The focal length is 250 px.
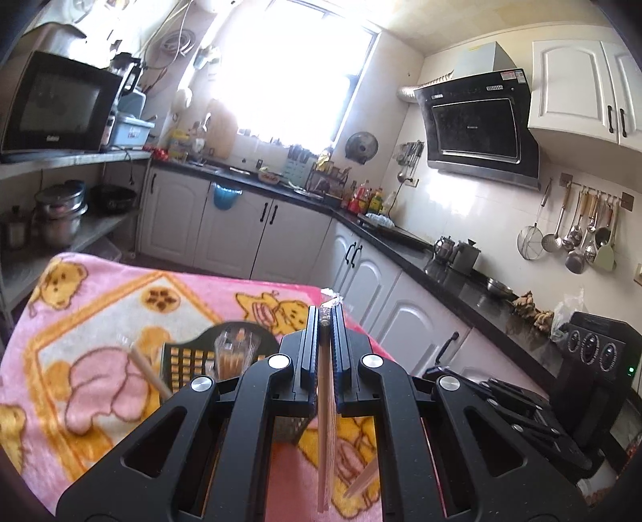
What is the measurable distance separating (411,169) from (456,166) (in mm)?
574

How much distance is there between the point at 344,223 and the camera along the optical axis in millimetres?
1463

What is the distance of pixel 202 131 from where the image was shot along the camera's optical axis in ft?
4.551

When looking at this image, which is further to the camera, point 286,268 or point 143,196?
point 286,268

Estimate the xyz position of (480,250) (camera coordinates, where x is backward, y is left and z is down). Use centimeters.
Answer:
(-107.6, -81.8, -2.9)

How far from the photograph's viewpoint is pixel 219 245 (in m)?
1.496

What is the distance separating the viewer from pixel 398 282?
36.06 inches

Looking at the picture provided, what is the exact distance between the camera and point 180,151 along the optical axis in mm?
1503

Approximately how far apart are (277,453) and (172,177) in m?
1.503

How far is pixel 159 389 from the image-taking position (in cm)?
15.3

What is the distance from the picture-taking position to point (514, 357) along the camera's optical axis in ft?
1.342

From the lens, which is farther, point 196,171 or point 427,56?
point 427,56

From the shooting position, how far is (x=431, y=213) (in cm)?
155.0

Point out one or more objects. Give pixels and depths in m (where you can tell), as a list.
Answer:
- black counter [421,249]
- dark green utensil basket [189,357]: 0.233 m

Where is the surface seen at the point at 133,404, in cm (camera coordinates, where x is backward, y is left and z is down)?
(-21.0, 24.6, 19.5)

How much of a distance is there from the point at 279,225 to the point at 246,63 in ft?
5.044

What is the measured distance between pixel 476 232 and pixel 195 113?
7.080 feet

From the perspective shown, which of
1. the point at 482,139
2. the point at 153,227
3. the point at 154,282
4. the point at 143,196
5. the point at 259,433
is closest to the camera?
the point at 259,433
